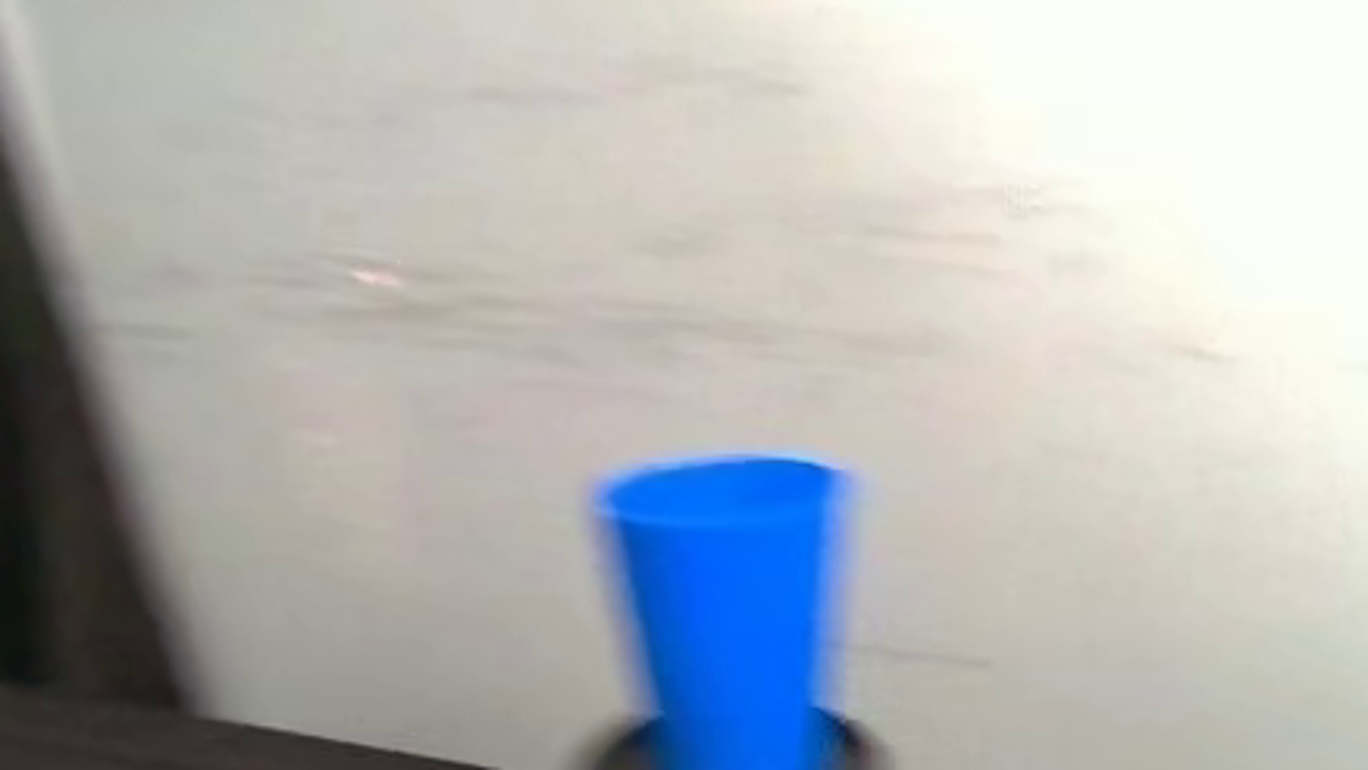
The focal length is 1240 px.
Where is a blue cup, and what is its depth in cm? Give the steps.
Position in the image: (724, 539)
Edge pixels: (633, 633), (828, 633)
Size in the image = 828 - 633 = 195 px
True size ≈ 4.8 cm
Distance from the camera = focal length × true size / size in the image = 1240 × 4.8 / 195 = 30.5 cm
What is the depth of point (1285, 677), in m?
0.65
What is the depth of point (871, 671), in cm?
76.1
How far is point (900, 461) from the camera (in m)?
0.70
